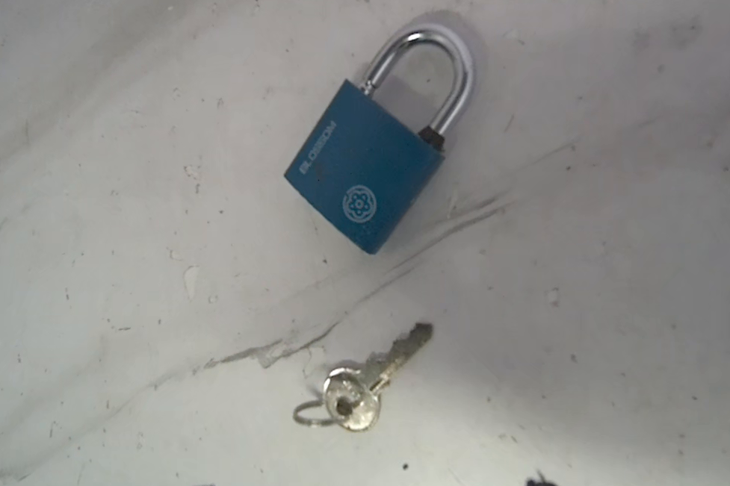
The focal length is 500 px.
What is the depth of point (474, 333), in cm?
14.6
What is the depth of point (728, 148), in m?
0.125
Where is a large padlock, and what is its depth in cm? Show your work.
Location: (362, 167)
Endpoints: (325, 217), (455, 33)
Size in pixels = √((455 − 325)² + (217 − 33)²) = 225 px
True size ≈ 6.4 cm
Distance from the camera = focal length × true size ÷ size in pixels = 500 × 6.4 ÷ 225 = 14.2 cm
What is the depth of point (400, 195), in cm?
14.3
